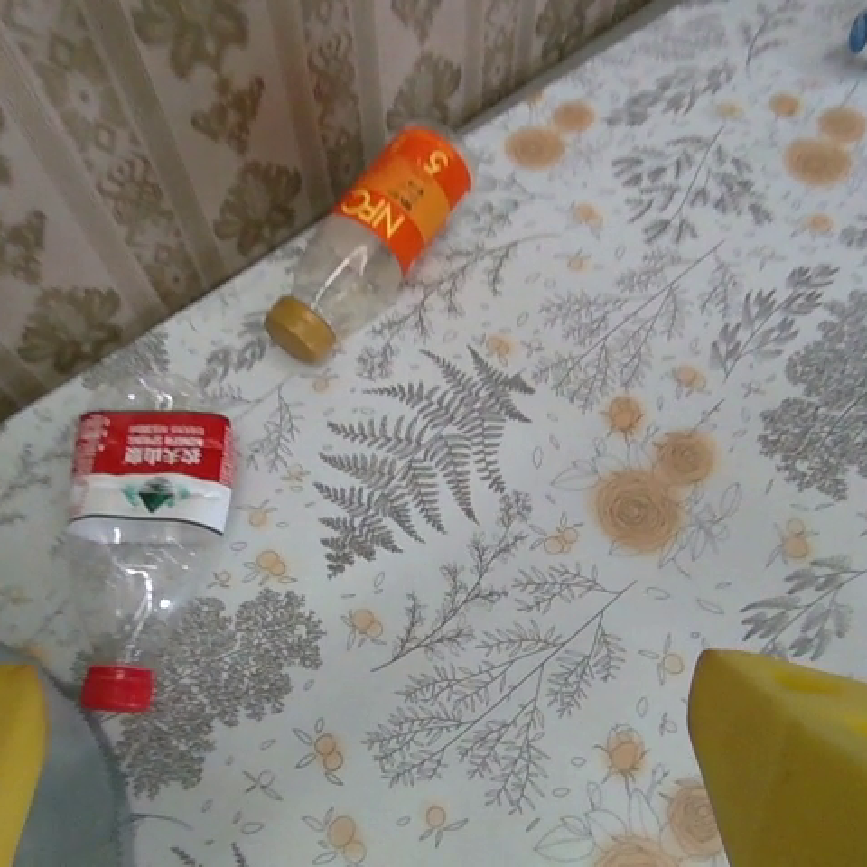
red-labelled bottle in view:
YES
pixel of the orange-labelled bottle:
(374, 226)
